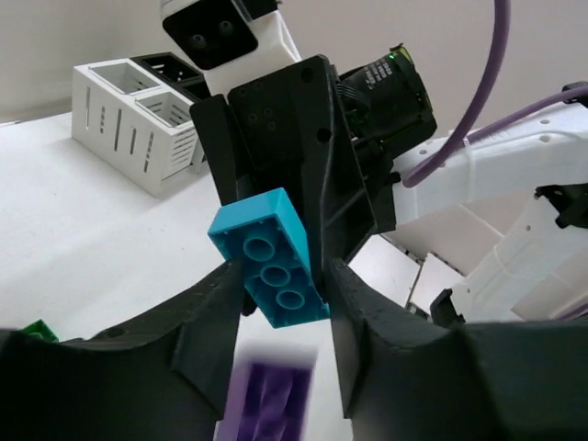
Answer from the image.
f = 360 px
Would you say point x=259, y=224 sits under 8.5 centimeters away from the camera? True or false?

False

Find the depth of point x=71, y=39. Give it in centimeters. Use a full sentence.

Relative to the camera, point x=71, y=39 sits at a depth of 60.2 centimeters.

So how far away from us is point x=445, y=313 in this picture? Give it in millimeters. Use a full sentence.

Measured from the camera, point x=445, y=313 is 512 millimeters away.

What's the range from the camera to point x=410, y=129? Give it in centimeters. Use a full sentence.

Point x=410, y=129 lies at roughly 28.0 centimeters from the camera.

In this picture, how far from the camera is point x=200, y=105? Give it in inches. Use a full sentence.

From the lens, point x=200, y=105 is about 8.0 inches away.

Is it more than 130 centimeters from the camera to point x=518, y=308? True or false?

False

